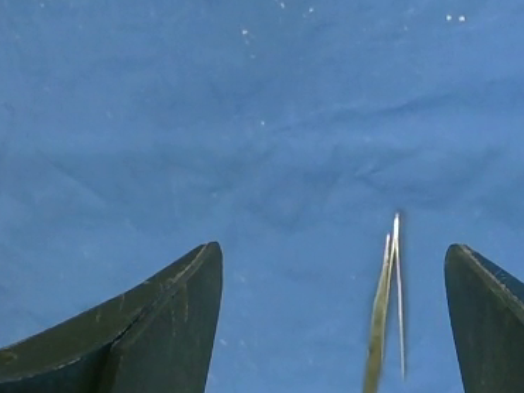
<question>Please say whether the fabric at 267,47 lies to the right of the robot's hand. (yes/no)</question>
<answer>no</answer>
<question>how far is the fabric at 267,47 in front of gripper along the direction its pointing
In cm, please. Round it. Leave out the unit.</question>
<answer>25</answer>
